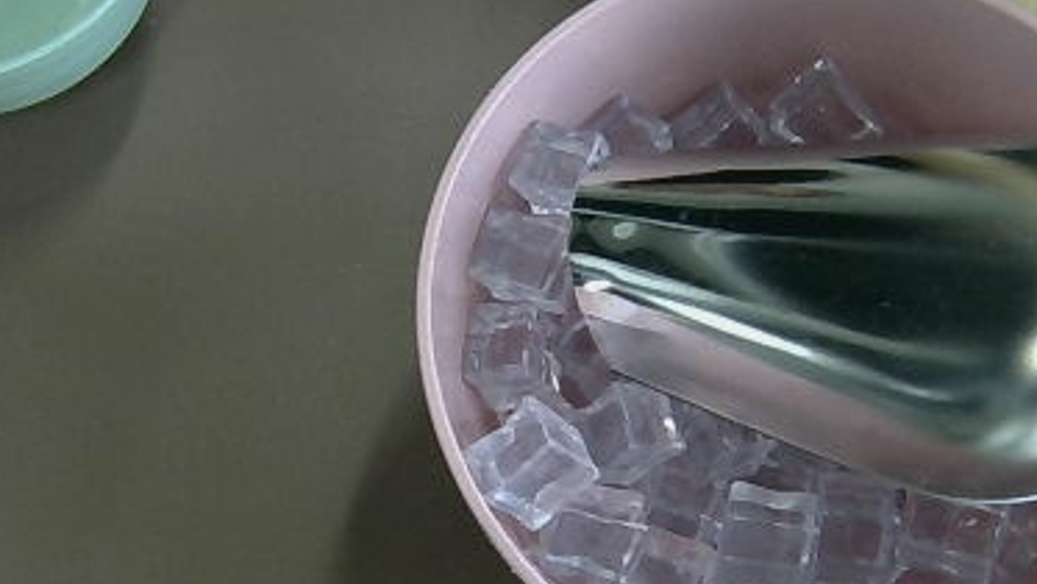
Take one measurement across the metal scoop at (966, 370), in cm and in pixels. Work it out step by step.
Real size ≈ 8.2 cm
Endpoints: (966, 148), (966, 496)
Apparent size = 496 - 148 = 348 px
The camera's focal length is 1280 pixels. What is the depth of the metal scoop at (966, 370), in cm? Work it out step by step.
Depth = focal length · real size / apparent size = 1280 · 8.2 / 348 = 30.2 cm
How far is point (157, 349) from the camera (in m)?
0.398
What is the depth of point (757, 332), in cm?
30.7
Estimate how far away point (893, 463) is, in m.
0.308
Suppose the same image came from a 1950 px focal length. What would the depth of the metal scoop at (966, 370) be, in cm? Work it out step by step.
Depth = focal length · real size / apparent size = 1950 · 8.2 / 348 = 45.9 cm
